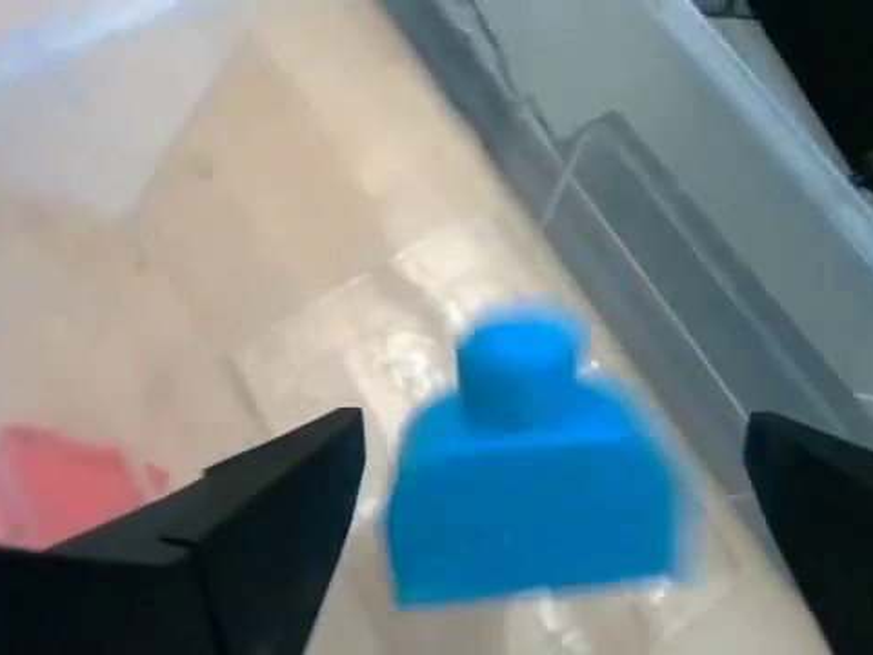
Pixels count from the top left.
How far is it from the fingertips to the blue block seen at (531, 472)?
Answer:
The straight-line distance between the gripper tips and the blue block seen at (531, 472) is 10 millimetres.
